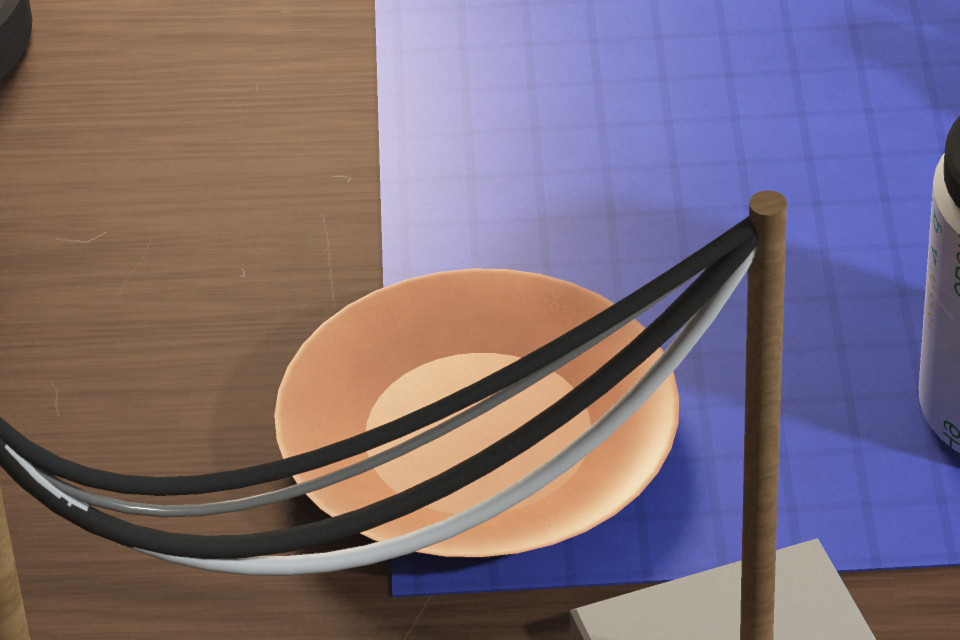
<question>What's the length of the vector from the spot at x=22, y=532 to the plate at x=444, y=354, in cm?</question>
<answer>Roughly 19 cm</answer>
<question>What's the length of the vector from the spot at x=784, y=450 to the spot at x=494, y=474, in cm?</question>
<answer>Roughly 12 cm</answer>
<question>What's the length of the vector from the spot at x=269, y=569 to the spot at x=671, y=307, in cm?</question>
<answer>Roughly 16 cm</answer>
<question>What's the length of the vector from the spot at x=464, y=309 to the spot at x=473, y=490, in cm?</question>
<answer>Roughly 10 cm</answer>
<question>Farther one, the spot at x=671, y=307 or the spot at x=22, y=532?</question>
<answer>The spot at x=22, y=532</answer>
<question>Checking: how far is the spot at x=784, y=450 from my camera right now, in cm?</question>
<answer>Roughly 139 cm</answer>
